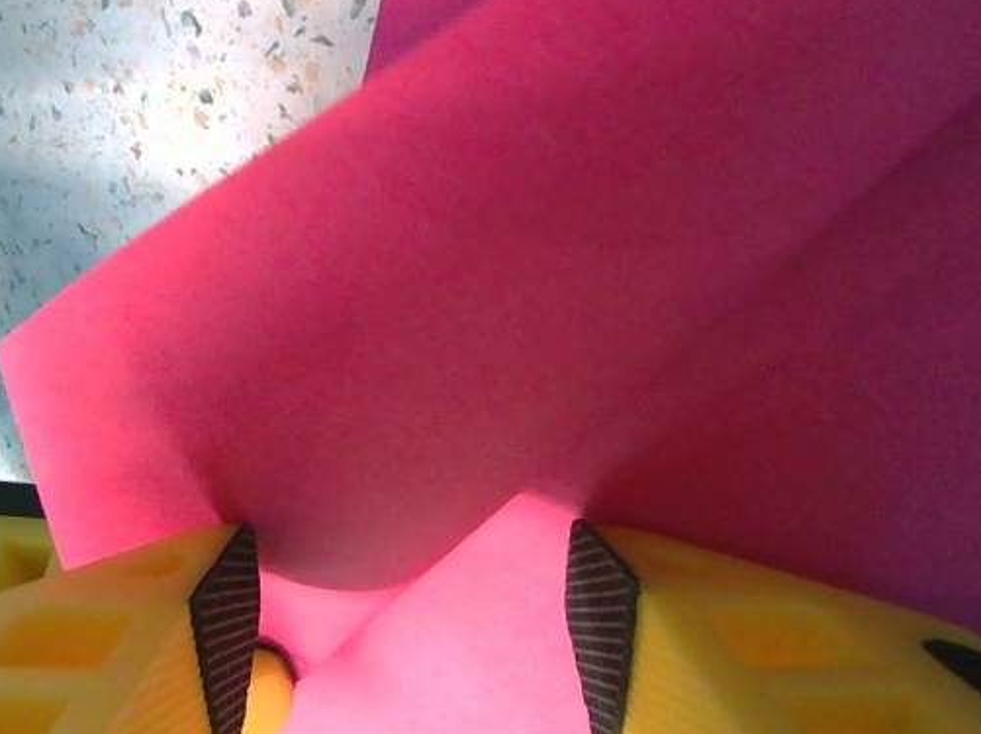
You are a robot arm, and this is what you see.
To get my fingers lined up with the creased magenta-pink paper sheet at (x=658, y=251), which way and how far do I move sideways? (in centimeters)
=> right by 2.3 cm
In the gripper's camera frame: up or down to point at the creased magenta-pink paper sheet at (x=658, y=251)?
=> up
